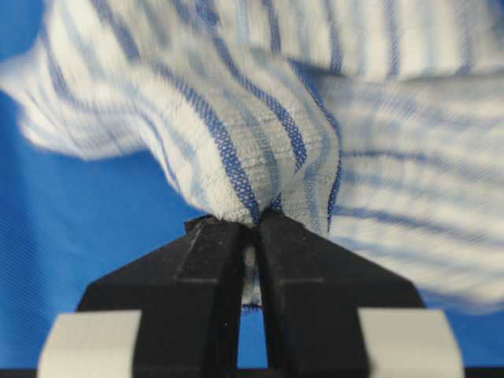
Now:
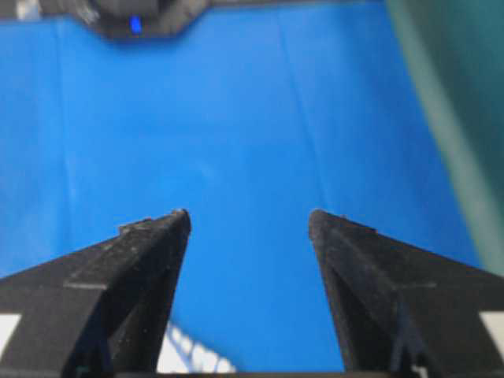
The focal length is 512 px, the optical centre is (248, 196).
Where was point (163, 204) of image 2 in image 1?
out of view
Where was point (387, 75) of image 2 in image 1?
out of view
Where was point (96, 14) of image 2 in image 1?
out of view
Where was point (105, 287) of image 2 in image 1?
on the gripper
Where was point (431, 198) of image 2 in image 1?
out of view
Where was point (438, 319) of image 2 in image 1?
on the gripper
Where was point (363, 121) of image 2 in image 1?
out of view
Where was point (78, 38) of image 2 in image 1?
out of view
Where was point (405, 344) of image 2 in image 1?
on the gripper
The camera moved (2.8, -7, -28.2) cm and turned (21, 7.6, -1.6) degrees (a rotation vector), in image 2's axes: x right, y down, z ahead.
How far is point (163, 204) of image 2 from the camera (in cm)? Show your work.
In image 1: out of view, so can't triangulate
Depth by eye: about 54.9 cm
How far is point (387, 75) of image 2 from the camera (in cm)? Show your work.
In image 1: out of view, so can't triangulate
Depth by eye: about 62.4 cm
